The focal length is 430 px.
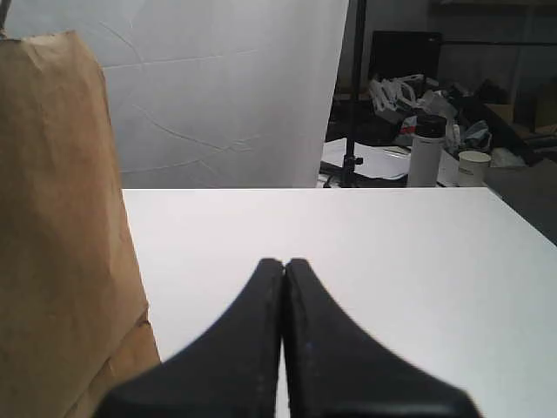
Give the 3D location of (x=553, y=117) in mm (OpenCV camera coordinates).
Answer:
(2089, -560, 3275)

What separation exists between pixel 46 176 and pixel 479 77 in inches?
146.82

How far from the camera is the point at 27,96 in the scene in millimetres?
207

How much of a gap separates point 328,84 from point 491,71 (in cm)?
293.9

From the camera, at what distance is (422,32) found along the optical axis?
10.786 feet

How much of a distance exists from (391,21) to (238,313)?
3541 millimetres

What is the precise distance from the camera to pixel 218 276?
49.4 centimetres

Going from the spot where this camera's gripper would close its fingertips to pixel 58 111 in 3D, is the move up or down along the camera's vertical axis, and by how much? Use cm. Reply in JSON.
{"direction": "up", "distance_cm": 7.6}

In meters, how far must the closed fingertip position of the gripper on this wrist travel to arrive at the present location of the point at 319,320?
0.04

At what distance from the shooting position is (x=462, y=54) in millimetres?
3348

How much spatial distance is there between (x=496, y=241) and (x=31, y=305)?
0.56 metres

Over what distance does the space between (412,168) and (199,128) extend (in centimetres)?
59.2

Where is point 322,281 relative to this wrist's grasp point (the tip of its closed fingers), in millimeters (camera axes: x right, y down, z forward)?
(50, 69, 370)

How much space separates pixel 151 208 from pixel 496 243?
489mm

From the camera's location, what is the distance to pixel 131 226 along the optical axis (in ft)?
1.95

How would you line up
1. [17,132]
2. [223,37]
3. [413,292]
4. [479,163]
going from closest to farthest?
[17,132] < [413,292] < [223,37] < [479,163]

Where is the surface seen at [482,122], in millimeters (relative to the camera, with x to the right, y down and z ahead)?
(1495, -509, 3155)

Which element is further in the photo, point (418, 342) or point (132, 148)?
point (132, 148)

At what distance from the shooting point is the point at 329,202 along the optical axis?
26.85 inches

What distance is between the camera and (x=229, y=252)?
54.0 cm

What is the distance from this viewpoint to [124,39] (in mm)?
946

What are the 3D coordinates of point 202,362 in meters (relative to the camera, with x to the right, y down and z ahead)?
(-0.011, 0.026, 0.065)

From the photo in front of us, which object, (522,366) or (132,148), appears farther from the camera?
(132,148)

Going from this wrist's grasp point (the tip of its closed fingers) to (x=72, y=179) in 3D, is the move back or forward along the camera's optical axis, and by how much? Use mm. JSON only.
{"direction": "forward", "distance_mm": 122}

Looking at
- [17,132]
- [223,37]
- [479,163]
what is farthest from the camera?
[479,163]

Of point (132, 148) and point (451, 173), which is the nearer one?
point (132, 148)

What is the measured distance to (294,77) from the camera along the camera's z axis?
1.00m
